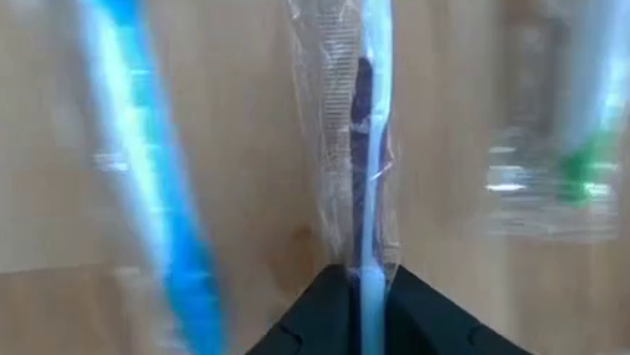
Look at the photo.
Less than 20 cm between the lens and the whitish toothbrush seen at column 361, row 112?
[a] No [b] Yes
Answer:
b
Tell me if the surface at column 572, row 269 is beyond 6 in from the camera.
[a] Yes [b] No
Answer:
b
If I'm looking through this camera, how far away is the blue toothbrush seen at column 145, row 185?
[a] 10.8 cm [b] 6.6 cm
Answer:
a
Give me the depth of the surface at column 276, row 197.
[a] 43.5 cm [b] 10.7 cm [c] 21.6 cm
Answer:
b
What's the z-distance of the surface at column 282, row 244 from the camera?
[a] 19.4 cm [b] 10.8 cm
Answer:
b
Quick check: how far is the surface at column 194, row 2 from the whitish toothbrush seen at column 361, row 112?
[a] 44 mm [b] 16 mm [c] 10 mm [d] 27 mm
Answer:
a
